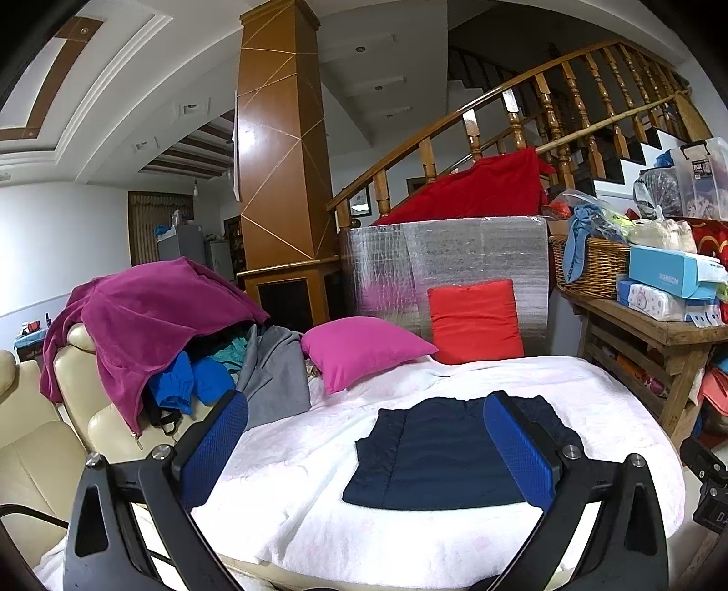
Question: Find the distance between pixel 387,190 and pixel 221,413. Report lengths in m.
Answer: Roughly 1.4 m.

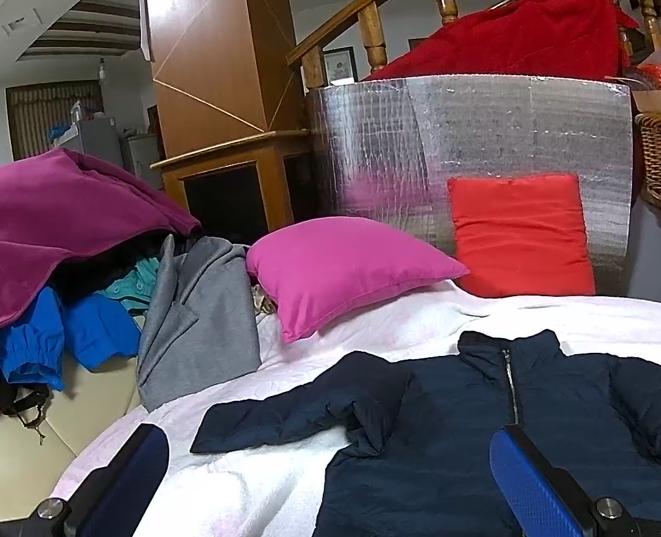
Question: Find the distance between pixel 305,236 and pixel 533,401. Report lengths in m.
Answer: Roughly 0.5 m.

